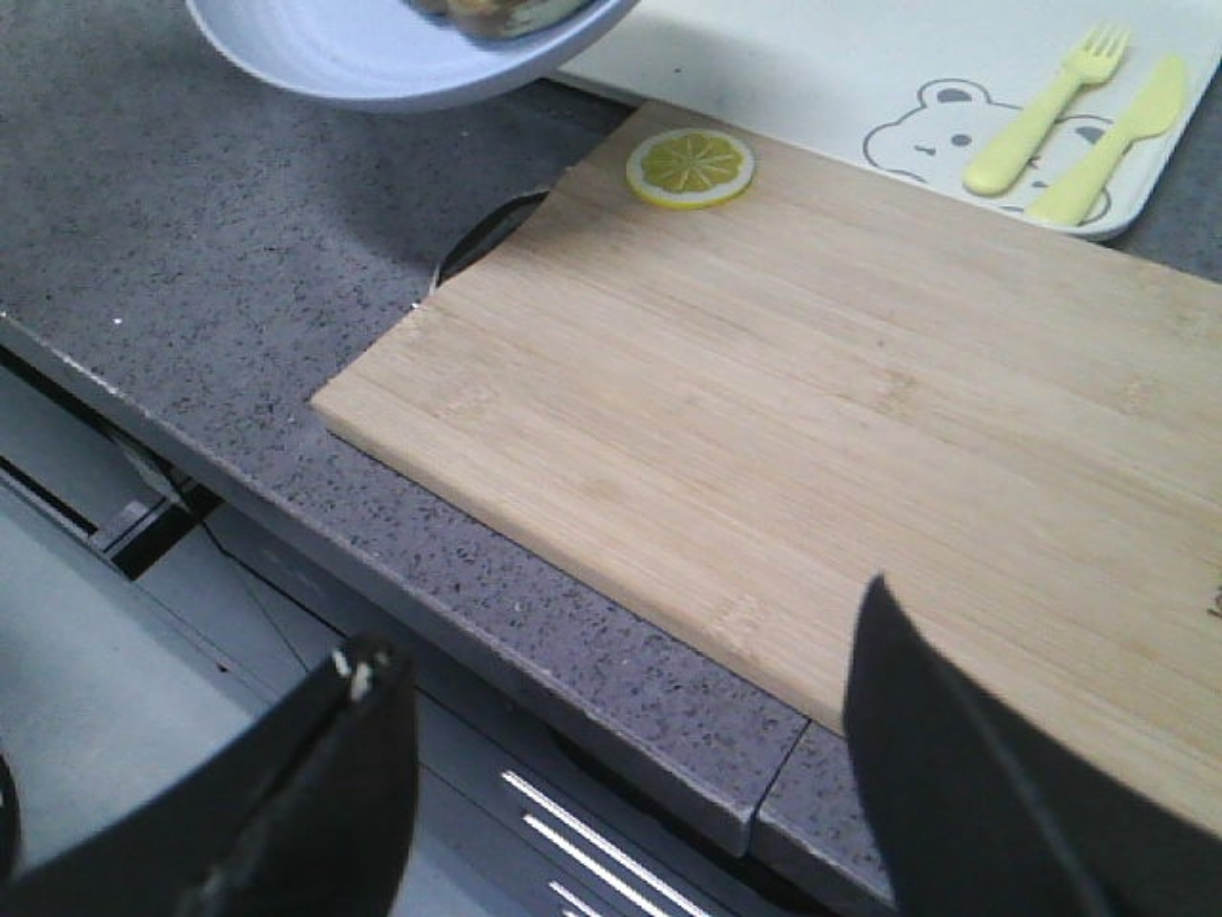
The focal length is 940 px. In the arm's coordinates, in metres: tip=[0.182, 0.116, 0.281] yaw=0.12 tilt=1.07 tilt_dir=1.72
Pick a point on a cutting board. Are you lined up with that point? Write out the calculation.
Cutting board: pixel (799, 390)
Spot straight below the gripper: below the image
Gap right in the image ~ 0.060 m
Gap up in the image ~ 0.191 m
Image right, in the arm's axes = (cos(yaw), sin(yaw)) = (cos(0.12), sin(0.12)) = (0.993, 0.120)
Image up, in the arm's axes = (-sin(yaw), cos(yaw)) = (-0.120, 0.993)
Move = gap right * image right + gap up * image up = 0.060 * (0.993, 0.120) + 0.191 * (-0.120, 0.993) = (0.037, 0.197) m
Goal = tip + move = (0.182, 0.116) + (0.037, 0.197) = (0.219, 0.313) m
Length of the move = sqrt(0.037**2 + 0.197**2) = 0.200 m
Lined up (within 0.02 m)? 0.200 >= 0.02, so no
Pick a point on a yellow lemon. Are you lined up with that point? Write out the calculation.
Yellow lemon: pixel (690, 167)
Spot straight below the gripper: below the image
Gap right in the image ~ 0.028 m
Gap up in the image ~ 0.327 m
Image right, in the arm's axes = (cos(yaw), sin(yaw)) = (cos(0.12), sin(0.12)) = (0.993, 0.120)
Image up, in the arm's axes = (-sin(yaw), cos(yaw)) = (-0.120, 0.993)
Move = gap right * image right + gap up * image up = 0.028 * (0.993, 0.120) + 0.327 * (-0.120, 0.993) = (-0.011, 0.328) m
Goal = tip + move = (0.182, 0.116) + (-0.011, 0.328) = (0.171, 0.444) m
Length of the move = sqrt((-0.011)**2 + 0.328**2) = 0.328 m
Lined up (within 0.02 m)? 0.328 >= 0.02, so no
